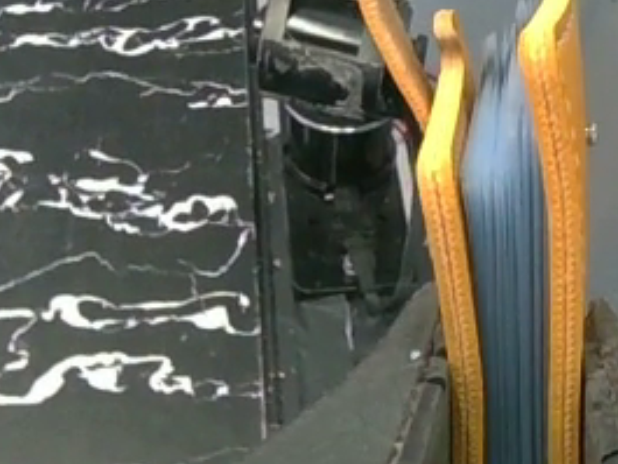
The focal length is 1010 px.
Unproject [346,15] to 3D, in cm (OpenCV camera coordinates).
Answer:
(2.0, -11.1, 52.2)

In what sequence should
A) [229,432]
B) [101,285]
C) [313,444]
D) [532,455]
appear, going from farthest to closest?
[101,285]
[229,432]
[532,455]
[313,444]

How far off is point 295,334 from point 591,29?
1.149ft

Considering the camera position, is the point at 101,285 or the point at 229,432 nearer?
the point at 229,432

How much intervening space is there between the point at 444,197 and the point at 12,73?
2.075 feet

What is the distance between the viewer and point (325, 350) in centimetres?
56.6

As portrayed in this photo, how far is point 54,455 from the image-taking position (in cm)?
53.0

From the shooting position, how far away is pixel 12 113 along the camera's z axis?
67.6cm

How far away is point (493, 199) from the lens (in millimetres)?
106

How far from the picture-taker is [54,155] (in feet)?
2.143

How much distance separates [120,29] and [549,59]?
65.3 centimetres

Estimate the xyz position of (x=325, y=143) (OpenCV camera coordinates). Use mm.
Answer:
(11, -51, 591)

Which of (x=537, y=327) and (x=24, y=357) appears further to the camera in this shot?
(x=24, y=357)

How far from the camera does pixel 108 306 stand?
1.919ft

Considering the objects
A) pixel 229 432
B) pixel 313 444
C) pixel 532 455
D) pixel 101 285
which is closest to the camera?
pixel 313 444

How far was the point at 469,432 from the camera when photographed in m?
0.111

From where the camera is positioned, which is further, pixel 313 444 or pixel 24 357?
pixel 24 357

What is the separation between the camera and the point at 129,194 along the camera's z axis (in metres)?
0.633

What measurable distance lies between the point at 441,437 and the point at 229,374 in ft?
1.526

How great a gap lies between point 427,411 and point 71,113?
1.994ft

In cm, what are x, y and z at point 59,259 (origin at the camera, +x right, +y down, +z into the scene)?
(-13.4, 1.5, 60.4)

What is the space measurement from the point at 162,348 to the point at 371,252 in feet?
0.411

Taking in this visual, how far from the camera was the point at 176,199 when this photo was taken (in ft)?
2.071
